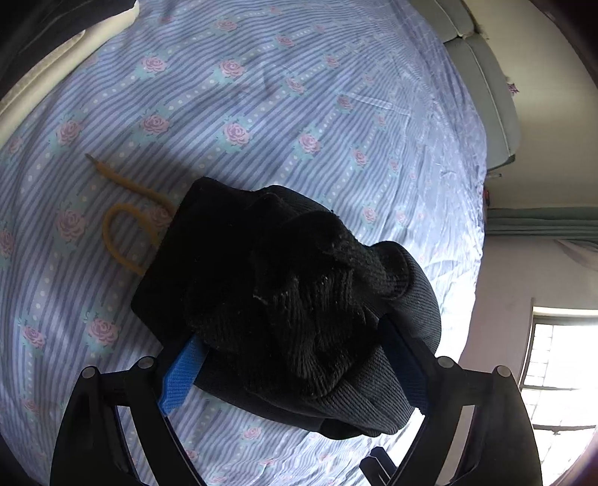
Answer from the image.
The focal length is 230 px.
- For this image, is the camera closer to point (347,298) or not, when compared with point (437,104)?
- yes
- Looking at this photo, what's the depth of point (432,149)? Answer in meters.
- Relative to the camera, point (432,149) sits at a depth of 0.387 meters.
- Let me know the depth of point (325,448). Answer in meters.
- The camera is separated from point (325,448) by 0.238 meters.
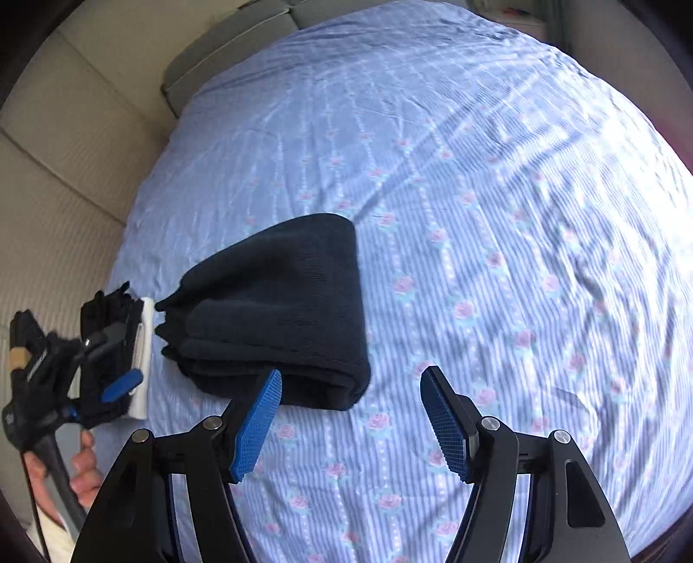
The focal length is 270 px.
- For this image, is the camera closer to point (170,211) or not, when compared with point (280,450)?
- no
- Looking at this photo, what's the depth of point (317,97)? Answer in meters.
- Relative to the camera, point (317,97) sits at a depth of 0.478 meters.
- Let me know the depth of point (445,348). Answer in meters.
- The camera is separated from point (445,348) by 0.238 meters.
